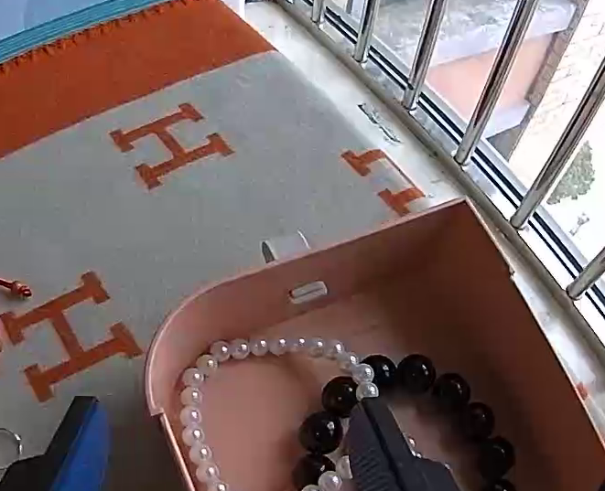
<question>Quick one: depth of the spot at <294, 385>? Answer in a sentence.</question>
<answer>The z-distance from the camera to the spot at <294, 385> is 20.5 cm.</answer>
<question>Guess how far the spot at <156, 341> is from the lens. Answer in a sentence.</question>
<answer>The spot at <156, 341> has a depth from the camera of 16.0 cm.</answer>
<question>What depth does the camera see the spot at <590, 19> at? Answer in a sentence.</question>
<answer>The spot at <590, 19> appears at a camera distance of 48.8 cm.</answer>
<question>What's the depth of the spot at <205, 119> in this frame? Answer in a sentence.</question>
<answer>In camera coordinates, the spot at <205, 119> has a depth of 28.1 cm.</answer>
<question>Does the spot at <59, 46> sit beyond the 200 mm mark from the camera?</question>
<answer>yes</answer>
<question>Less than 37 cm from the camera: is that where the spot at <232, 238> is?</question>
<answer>yes</answer>
